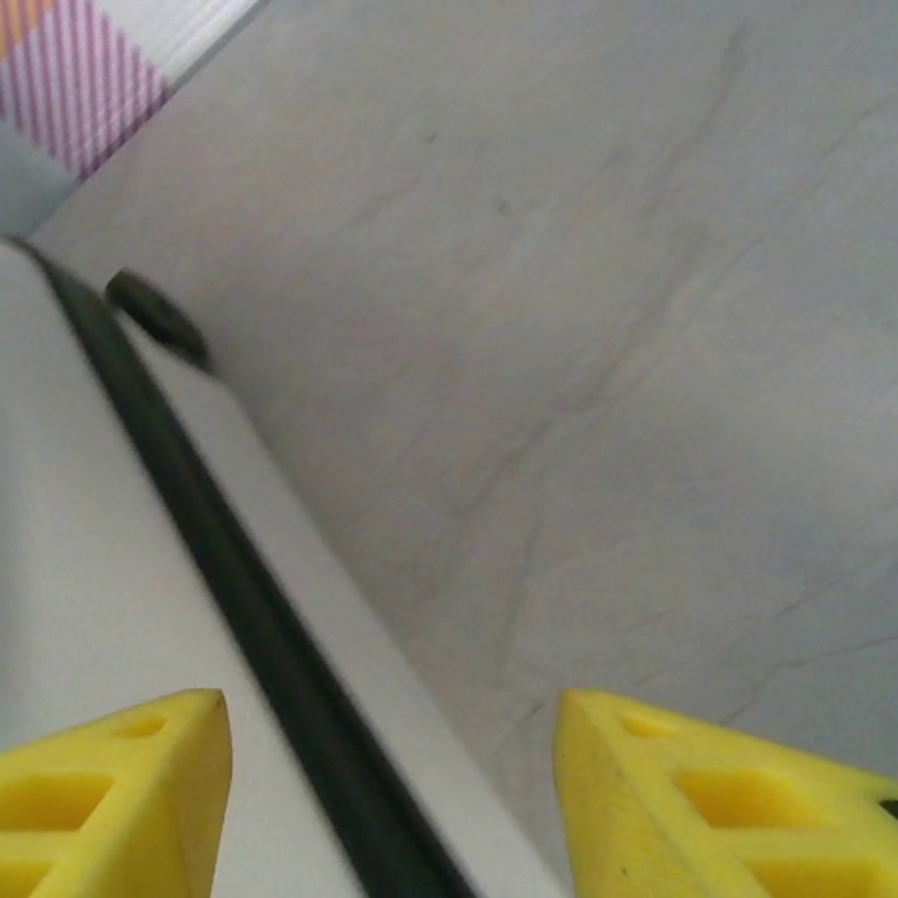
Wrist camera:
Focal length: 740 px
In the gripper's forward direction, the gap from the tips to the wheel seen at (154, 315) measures 28.1 cm.
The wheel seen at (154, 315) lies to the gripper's left.
